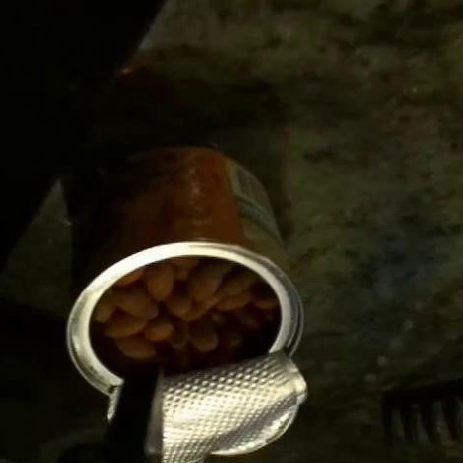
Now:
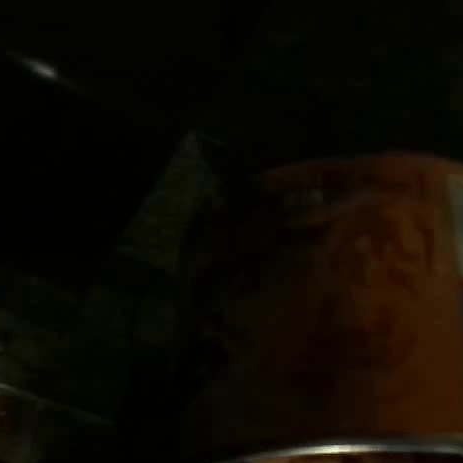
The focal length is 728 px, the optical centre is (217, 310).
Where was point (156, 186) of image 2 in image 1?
[24, 238]
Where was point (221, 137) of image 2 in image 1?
[70, 199]
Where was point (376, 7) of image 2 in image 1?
[164, 113]
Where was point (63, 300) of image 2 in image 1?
out of view
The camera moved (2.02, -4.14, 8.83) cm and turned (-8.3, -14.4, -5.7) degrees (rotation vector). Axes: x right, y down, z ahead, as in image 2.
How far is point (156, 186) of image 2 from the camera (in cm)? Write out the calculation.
In image 1: (24, 238)
Lens distortion: small
With the camera's turn undone = (24, 238) rotated by (8.3, 14.4, 5.7) degrees = (222, 123)
Shift in x = 222 − 156 = 66 px
Pixels from centre = 222 − 217 = 5 px
Depth = (focal length × move right − pixels from centre × move ahead) ÷ shift = (728 × 2.02 − 5 × 8.83) ÷ 66 = (1470.56 − 44.15) ÷ 66 = 1426.41 ÷ 66 = 21.6 cm
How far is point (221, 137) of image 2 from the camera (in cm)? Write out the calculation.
In image 1: (70, 199)
Lens distortion: small
With the camera's turn undone = (70, 199) rotated by (8.3, 14.4, 5.7) degrees = (270, 85)
Shift in y = 85 − 137 = -52 px
Pixels from centre = 85 − 310 = -225 px
Depth = (focal length × move down − pixels from centre × move ahead) ÷ shift = (728 × (-4.14) − (-225) × 8.83) ÷ (-52) = (-3013.92 − (-1986.75)) ÷ (-52) = -1027.17 ÷ (-52) = 19.8 cm
